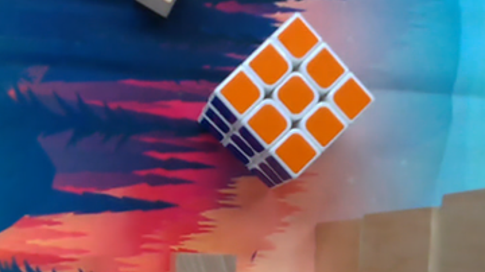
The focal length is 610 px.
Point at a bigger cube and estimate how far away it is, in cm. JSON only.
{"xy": [291, 97], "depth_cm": 27.9}
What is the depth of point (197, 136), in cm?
32.7
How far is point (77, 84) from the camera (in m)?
0.317
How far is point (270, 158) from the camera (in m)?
0.285
